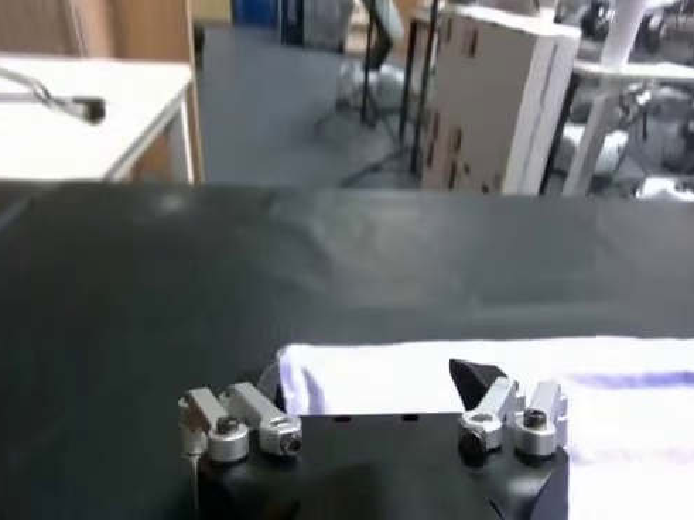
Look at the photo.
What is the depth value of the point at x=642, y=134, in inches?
About 137.1 inches
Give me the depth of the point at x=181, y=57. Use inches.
About 67.1 inches
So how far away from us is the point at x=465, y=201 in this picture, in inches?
About 18.6 inches
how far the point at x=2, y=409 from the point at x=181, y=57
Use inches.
About 68.5 inches
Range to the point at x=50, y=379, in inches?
About 9.9 inches
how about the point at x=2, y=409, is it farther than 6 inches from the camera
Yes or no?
Yes
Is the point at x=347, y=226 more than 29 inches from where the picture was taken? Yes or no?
No
